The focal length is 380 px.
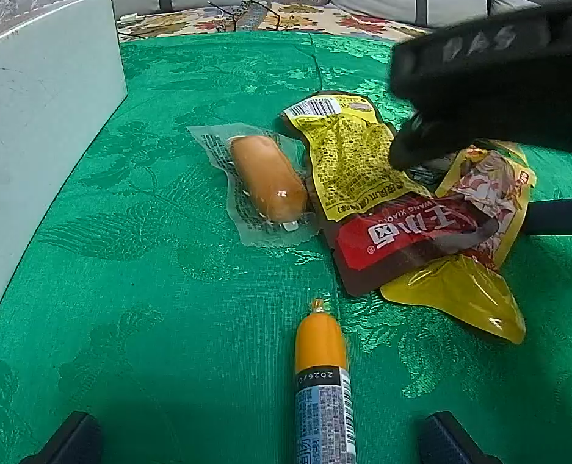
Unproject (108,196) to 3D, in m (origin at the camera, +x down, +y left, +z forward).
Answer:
(-0.022, 0.094, 0.188)

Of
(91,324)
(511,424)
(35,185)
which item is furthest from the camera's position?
(35,185)

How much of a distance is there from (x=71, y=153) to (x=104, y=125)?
0.06 metres

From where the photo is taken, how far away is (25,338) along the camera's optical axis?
0.12m

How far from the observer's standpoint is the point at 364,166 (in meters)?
0.18

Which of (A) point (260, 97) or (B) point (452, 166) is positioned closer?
(B) point (452, 166)

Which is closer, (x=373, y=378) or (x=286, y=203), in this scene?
(x=373, y=378)

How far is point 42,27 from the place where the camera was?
0.504ft

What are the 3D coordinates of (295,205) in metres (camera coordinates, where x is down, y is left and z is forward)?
(-0.012, -0.004, 0.171)

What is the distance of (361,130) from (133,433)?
18.8cm

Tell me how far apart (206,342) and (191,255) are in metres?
0.04

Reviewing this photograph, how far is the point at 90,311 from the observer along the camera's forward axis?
13.3cm

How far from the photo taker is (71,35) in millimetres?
186

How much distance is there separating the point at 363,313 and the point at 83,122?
0.692 feet

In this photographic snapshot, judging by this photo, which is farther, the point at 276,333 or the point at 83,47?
the point at 83,47

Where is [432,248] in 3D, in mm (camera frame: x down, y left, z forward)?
(5, -57, 139)

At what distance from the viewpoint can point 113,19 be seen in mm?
246

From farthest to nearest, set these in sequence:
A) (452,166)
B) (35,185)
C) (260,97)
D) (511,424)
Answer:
(260,97) → (452,166) → (35,185) → (511,424)

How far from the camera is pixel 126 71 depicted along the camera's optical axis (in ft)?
1.15

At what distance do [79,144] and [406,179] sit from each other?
19.6 cm

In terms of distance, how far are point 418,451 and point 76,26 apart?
11.25 inches

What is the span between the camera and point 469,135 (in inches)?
4.57

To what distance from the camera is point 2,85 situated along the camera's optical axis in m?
0.13
